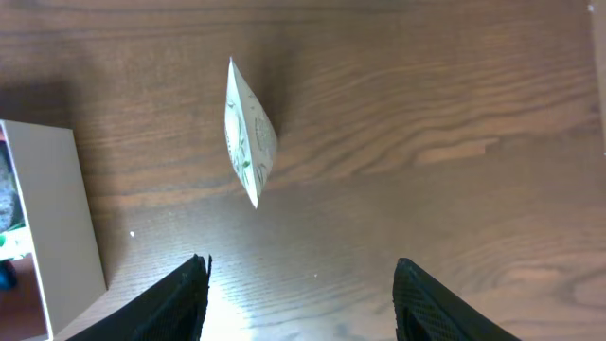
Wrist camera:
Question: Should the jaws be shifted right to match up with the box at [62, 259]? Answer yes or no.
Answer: No.

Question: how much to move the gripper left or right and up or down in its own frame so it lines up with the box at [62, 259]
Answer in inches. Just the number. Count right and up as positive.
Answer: (-8.7, -4.7)

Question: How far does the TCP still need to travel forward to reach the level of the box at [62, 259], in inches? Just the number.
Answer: 5.8

